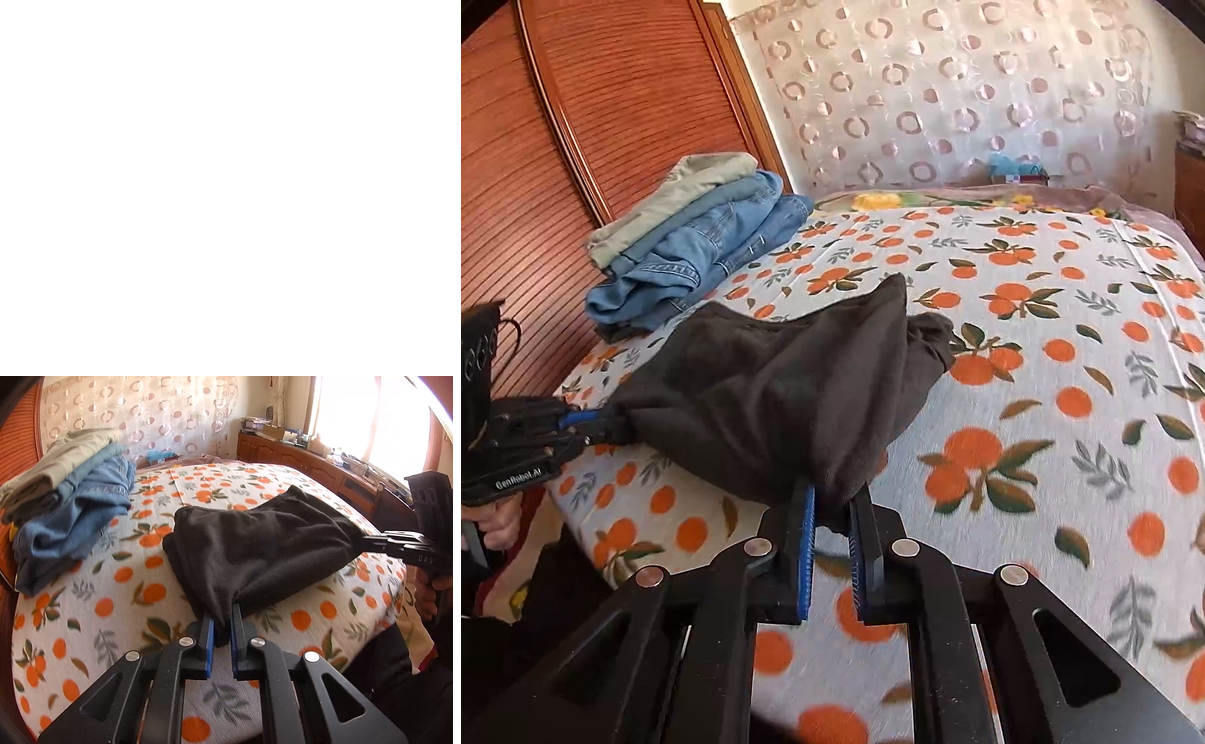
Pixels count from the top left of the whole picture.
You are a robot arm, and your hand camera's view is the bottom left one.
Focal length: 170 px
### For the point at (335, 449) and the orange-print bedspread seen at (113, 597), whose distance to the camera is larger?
point at (335, 449)

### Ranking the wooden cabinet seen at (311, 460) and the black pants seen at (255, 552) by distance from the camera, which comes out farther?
wooden cabinet

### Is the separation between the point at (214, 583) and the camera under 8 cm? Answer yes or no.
no

